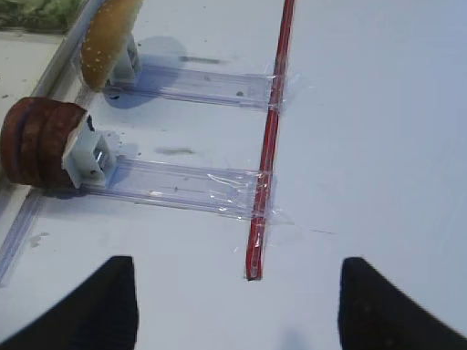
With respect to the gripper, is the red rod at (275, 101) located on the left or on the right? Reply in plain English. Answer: To bring the tool in line with the red rod at (275, 101), nudge it right.
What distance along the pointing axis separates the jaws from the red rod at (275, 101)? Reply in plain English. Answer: Moving straight along its axis, the tool tip reaches the level of the red rod at (275, 101) after 29 centimeters.
